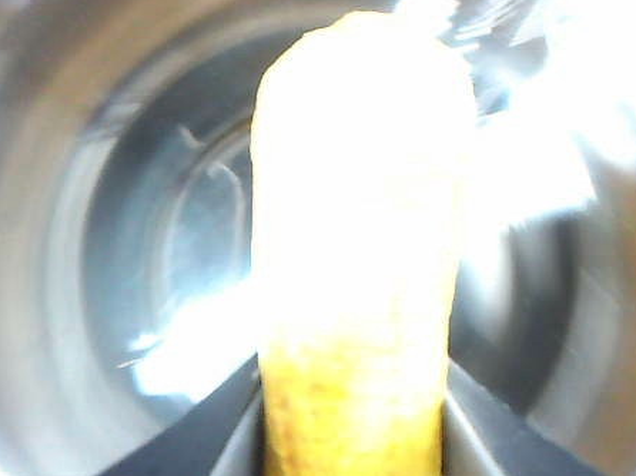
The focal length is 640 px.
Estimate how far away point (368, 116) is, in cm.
9.6
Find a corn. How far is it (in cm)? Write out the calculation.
Position in the image: (360, 288)
Opposite edges: (257, 298), (452, 298)
Apparent size = 452 - 257 = 195 px
True size ~ 3.2 cm
Depth = focal length * true size / apparent size = 640 * 3.2 / 195 = 10.5 cm
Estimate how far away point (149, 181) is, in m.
0.245
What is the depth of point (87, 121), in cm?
22.6
